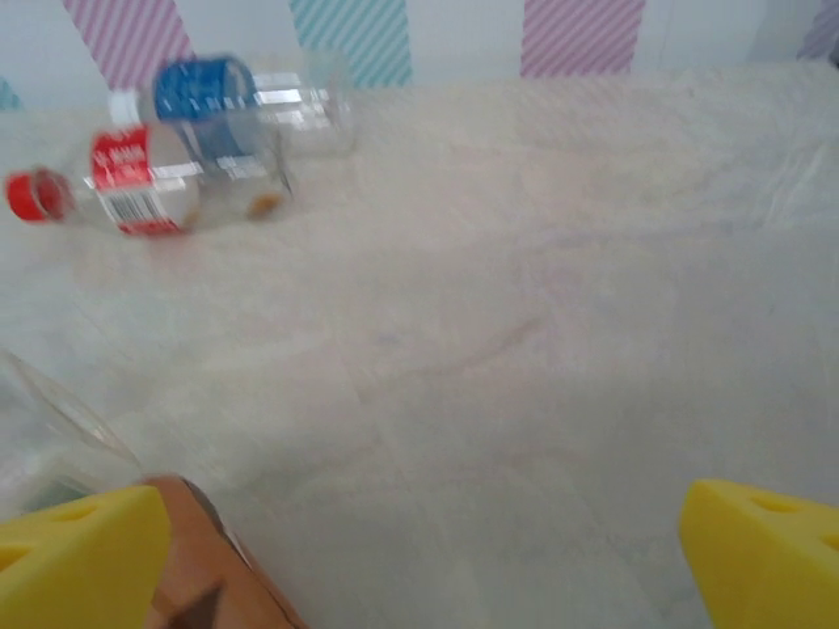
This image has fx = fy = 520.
<question>A helper must lay a rope straight from the camera to one object. Which requires the longest rope, the brown-orange label at pixel (x=216, y=577) or the red-labelled bottle at pixel (x=125, y=177)?</question>
<answer>the red-labelled bottle</answer>
<question>Which way does the red-labelled bottle at pixel (x=125, y=177) travel if it's shoved outward, away from the photo's middle, right or left?</question>
<answer>left</answer>
<question>If a torch held at the camera lights two identical objects, which ends up lit more weakly, the brown-orange label at pixel (x=216, y=577) or the red-labelled bottle at pixel (x=125, y=177)?</question>
<answer>the red-labelled bottle</answer>
<question>Sweeping your gaze up the frame from its lower edge, which would you notice first, the brown-orange label at pixel (x=216, y=577) or the blue-labelled bottle at pixel (x=210, y=89)?</question>
<answer>the brown-orange label</answer>
<question>With y measured upward from the image's bottom edge, is the y of the blue-labelled bottle at pixel (x=210, y=89) less than the y of the brown-orange label at pixel (x=216, y=577)?</question>
<answer>no</answer>
